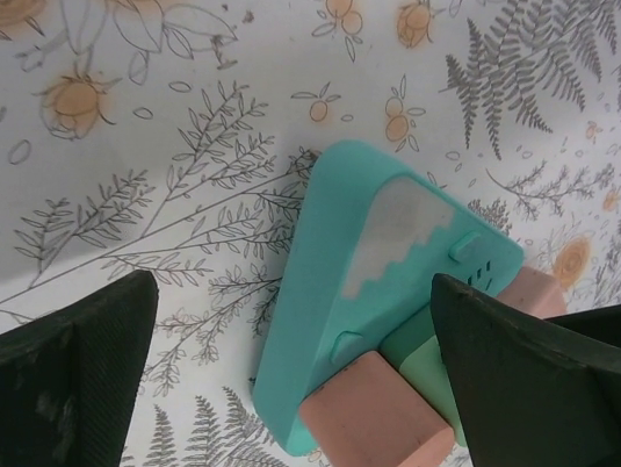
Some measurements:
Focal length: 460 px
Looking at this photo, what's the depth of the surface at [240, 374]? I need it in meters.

0.209

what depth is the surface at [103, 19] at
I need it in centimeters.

13.6

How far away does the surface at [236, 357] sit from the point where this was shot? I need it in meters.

0.204

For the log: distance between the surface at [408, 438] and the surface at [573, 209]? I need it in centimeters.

22.2

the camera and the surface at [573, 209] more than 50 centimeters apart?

No.

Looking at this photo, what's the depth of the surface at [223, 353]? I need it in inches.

7.9

